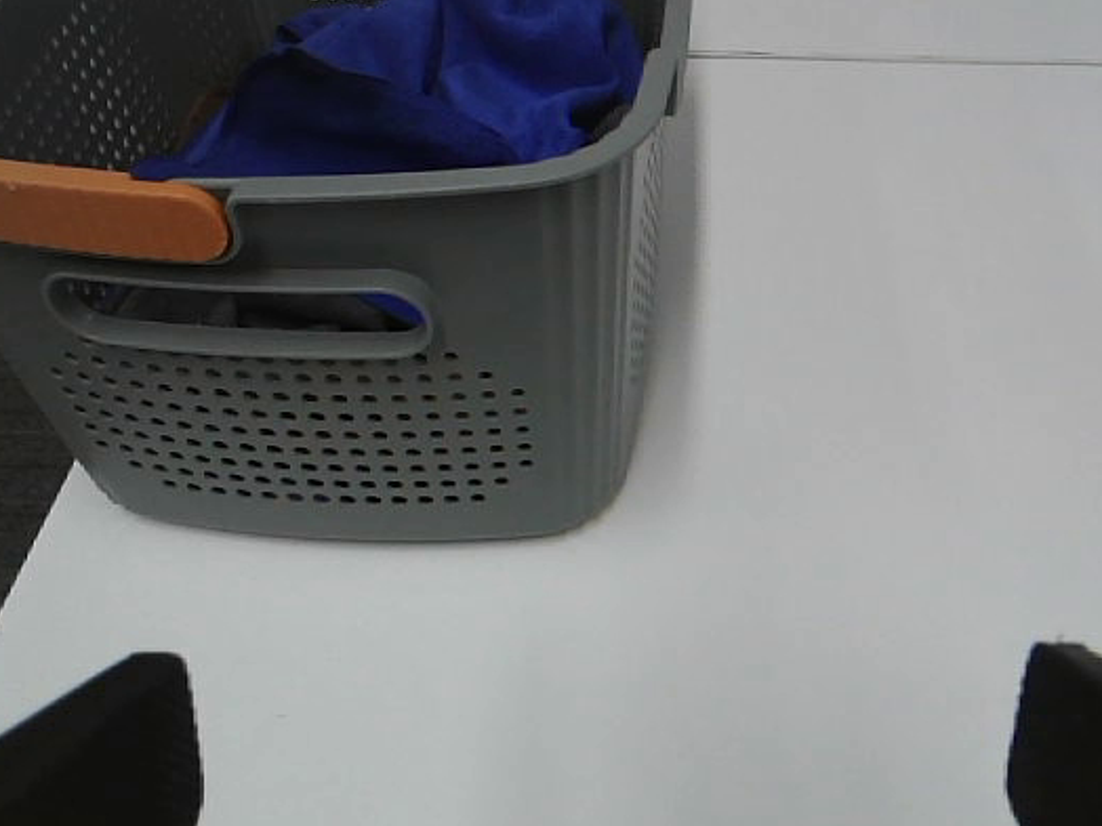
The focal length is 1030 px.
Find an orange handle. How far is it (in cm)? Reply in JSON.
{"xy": [64, 200], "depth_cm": 28.8}
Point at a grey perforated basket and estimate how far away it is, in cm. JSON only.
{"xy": [360, 415], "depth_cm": 36.5}
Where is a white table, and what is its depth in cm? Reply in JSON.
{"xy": [949, 370], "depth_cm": 50.1}
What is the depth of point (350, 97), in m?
0.448
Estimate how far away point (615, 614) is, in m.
0.415
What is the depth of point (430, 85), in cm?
52.2
